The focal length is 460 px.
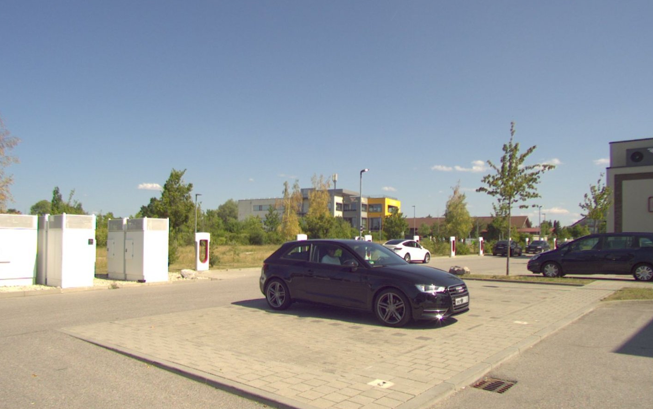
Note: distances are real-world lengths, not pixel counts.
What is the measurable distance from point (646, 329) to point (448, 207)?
63421mm

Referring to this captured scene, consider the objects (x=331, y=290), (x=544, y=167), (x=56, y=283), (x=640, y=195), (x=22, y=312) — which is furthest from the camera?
(x=640, y=195)

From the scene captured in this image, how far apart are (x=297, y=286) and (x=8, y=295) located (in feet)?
29.8

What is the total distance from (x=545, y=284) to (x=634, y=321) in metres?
6.84

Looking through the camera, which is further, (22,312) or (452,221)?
(452,221)

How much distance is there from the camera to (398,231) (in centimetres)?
6324

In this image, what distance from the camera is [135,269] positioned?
16.1m

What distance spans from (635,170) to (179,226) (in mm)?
34079

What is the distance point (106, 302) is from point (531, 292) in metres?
11.2

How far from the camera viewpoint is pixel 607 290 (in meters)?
12.7

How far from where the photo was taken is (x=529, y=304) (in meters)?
10.5

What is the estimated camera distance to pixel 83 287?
14.0 meters

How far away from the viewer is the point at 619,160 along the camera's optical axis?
41070mm

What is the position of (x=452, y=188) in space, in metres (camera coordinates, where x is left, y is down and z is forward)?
(-19.20, -2.26, 73.59)

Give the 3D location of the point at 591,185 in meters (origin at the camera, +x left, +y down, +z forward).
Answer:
(-15.38, -1.02, 28.55)

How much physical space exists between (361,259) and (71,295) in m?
8.91

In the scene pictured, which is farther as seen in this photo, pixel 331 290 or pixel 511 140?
pixel 511 140

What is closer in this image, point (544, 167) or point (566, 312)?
point (566, 312)

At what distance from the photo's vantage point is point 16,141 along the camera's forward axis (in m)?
29.3

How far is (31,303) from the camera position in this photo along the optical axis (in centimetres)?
1077

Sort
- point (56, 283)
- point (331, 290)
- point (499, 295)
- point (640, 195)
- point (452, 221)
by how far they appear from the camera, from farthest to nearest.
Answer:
1. point (452, 221)
2. point (640, 195)
3. point (56, 283)
4. point (499, 295)
5. point (331, 290)

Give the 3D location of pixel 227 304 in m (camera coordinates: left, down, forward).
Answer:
(2.18, 2.13, 9.90)

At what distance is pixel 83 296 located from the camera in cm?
1259
